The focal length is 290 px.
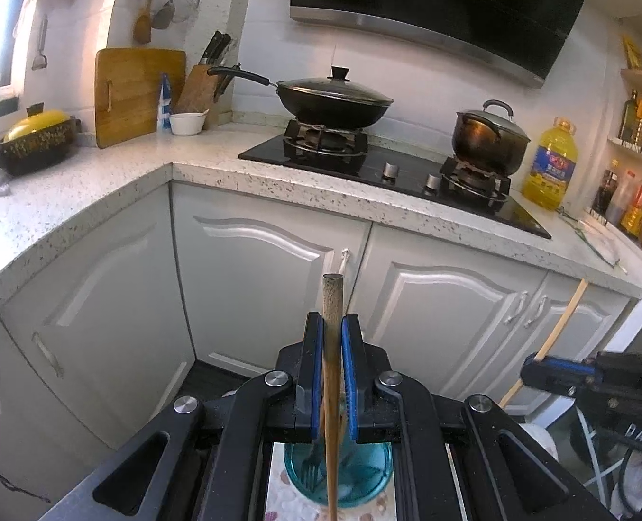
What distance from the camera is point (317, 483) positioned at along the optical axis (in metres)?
0.250

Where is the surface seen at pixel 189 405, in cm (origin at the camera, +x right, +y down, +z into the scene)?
(-3.6, 3.9, 6.7)

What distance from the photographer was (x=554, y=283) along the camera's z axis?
54.5 cm

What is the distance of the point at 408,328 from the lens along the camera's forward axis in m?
0.691

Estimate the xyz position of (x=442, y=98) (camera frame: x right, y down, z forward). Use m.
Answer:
(0.430, -0.578, 0.864)

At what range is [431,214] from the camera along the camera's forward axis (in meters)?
0.507

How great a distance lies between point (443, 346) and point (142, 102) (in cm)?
111.2

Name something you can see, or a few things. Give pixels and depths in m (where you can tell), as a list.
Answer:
- chopstick [333, 371]: 0.118 m
- blue cup [344, 475]

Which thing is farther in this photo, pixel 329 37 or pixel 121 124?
pixel 329 37

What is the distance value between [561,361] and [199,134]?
935 mm

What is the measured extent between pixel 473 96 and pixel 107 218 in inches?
44.82

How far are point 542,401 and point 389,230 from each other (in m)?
1.015

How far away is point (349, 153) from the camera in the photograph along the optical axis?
74.9 centimetres

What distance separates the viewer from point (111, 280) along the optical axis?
45.5 cm

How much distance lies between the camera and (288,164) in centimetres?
59.3

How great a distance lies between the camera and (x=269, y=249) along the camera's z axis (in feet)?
2.071

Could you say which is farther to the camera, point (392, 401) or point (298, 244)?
point (298, 244)
